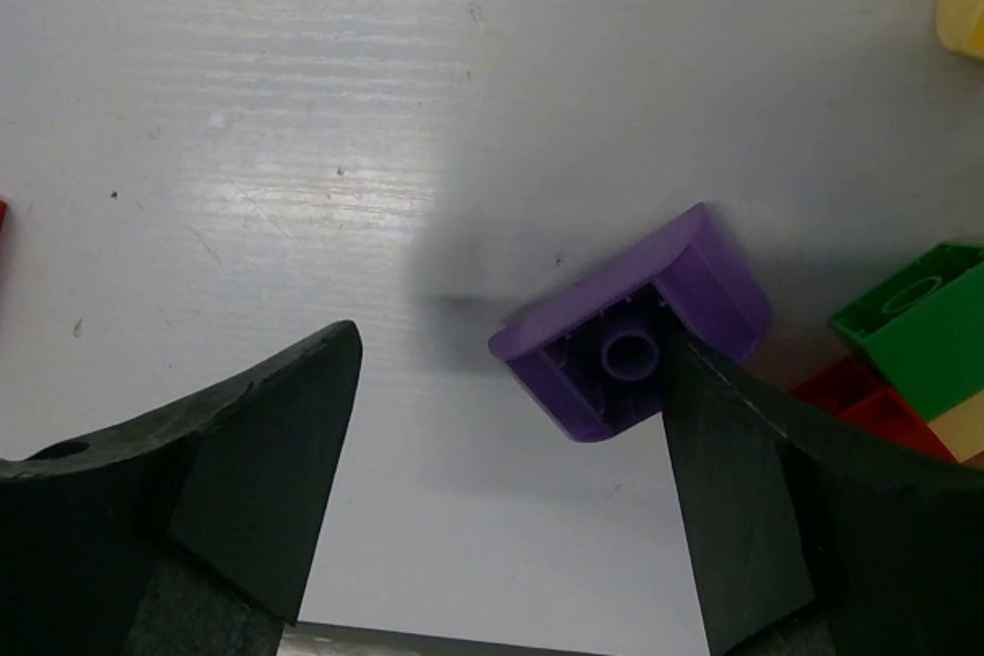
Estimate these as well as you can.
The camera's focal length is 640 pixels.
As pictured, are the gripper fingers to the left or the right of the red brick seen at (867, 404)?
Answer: Left
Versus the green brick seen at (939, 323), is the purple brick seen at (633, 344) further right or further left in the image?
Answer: Left
